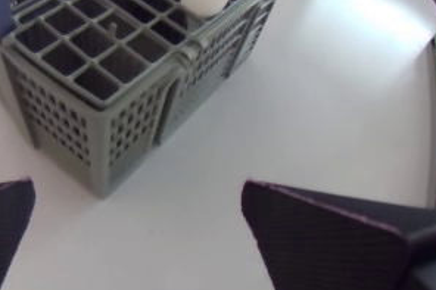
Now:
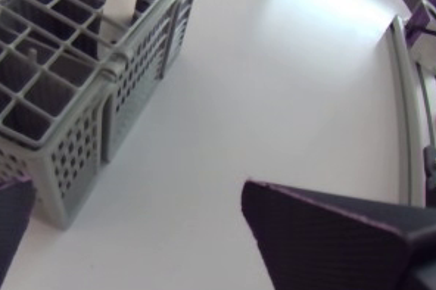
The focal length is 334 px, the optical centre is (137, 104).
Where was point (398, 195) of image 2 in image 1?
[426, 200]
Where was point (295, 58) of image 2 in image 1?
[342, 59]
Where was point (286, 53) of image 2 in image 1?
[334, 54]
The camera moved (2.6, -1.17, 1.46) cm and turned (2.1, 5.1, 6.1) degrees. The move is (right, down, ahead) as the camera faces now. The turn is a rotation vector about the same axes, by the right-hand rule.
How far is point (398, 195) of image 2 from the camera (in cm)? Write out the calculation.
Same point in image 1: (426, 200)
Lens distortion: too large to triangulate
Depth ≈ 25.4 cm
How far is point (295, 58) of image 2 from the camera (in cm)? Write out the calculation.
Same point in image 1: (342, 59)
Lens distortion: too large to triangulate
Depth ≈ 35.3 cm
